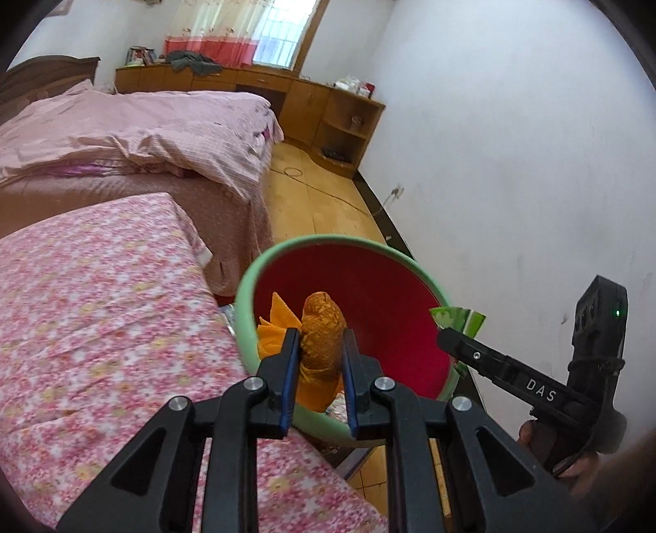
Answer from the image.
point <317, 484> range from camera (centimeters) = 12.8
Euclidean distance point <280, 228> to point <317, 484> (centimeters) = 131.2
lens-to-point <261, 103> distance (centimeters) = 142.0
